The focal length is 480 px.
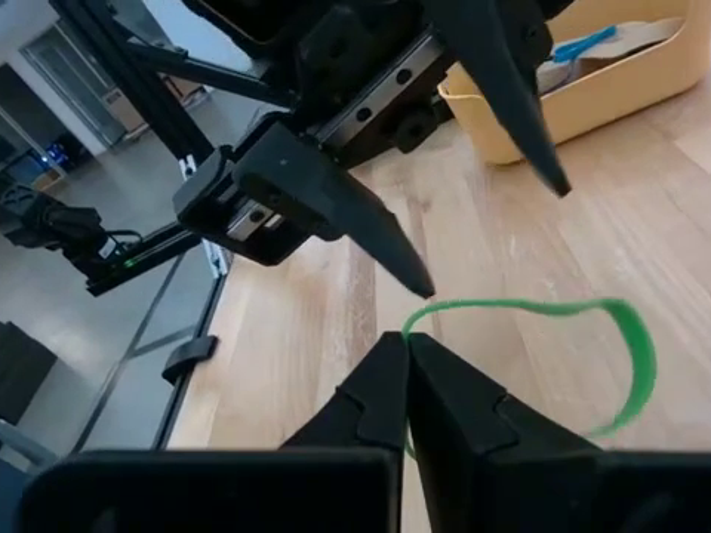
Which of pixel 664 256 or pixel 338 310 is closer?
pixel 664 256

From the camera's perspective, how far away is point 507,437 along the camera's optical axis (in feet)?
0.20

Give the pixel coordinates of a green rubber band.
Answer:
[643, 357]

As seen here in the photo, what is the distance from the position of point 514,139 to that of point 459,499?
0.10 metres

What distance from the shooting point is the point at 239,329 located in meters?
0.44

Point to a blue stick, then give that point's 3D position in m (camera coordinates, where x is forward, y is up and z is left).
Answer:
(579, 43), at (0.396, 0.184, -0.185)

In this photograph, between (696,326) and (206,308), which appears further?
(206,308)

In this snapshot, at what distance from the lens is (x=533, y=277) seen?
0.31m

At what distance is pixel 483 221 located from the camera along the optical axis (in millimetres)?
374

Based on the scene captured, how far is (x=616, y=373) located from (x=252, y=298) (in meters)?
0.33

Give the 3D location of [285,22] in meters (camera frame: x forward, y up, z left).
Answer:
(0.174, 0.088, 0.025)

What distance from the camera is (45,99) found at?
463.2cm

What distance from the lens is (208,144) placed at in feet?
1.87

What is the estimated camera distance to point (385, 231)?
0.487 ft

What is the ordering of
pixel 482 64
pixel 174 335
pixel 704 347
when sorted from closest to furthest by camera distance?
pixel 482 64 < pixel 704 347 < pixel 174 335

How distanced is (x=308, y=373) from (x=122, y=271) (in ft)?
1.48

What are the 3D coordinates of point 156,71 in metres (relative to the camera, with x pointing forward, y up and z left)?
(0.514, 0.209, 0.214)

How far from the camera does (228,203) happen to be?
200 mm

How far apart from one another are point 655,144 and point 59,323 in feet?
11.88
